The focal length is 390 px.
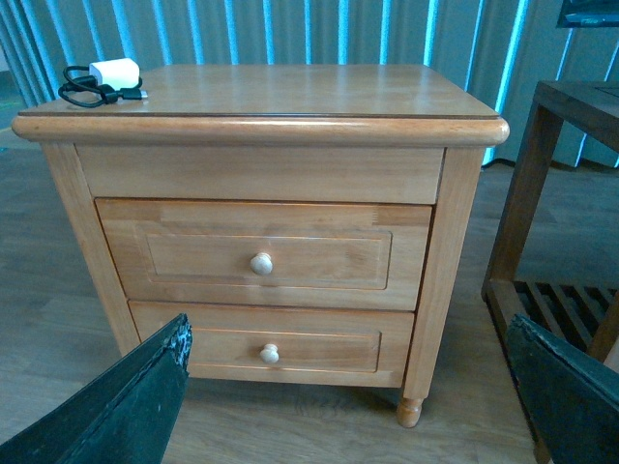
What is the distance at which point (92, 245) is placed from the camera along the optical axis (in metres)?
0.448

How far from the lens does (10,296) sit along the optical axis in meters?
0.906

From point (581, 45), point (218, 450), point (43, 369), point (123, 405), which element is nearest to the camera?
point (123, 405)

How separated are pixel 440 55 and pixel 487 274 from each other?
98.1cm

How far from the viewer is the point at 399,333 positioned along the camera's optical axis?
49.8cm

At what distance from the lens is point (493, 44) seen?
1405 millimetres

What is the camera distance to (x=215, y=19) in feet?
4.979

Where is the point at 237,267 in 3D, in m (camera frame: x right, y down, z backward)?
(-0.086, 0.037, -0.456)

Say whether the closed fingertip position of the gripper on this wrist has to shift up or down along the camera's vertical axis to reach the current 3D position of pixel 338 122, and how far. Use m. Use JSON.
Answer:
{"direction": "up", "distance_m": 0.126}

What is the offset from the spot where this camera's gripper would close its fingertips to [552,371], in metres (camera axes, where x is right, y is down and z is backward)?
(0.045, 0.007, 0.018)

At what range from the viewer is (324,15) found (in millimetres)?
1447

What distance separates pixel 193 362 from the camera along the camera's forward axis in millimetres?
555

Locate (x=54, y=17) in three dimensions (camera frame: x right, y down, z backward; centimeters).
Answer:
(-99.0, -84.8, -148.0)

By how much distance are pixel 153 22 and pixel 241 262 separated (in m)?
1.486

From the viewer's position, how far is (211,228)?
43.0cm

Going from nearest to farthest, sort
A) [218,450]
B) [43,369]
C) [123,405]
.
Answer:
[123,405] < [218,450] < [43,369]

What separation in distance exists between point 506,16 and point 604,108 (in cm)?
110.5

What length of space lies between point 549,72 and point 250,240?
4.902 feet

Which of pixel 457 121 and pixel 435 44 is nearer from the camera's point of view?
pixel 457 121

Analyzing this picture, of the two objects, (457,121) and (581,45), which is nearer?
(457,121)

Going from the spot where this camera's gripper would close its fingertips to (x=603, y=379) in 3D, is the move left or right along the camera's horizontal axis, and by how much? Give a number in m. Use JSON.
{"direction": "right", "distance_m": 0.049}

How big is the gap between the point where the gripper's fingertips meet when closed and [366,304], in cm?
38.5

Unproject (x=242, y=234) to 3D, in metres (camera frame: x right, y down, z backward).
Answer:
(-0.076, -0.002, -0.432)

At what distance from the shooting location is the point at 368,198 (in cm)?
39.9

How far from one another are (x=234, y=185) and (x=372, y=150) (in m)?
0.144

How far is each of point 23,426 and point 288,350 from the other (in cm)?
47.3

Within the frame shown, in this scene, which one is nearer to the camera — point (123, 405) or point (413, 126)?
point (123, 405)
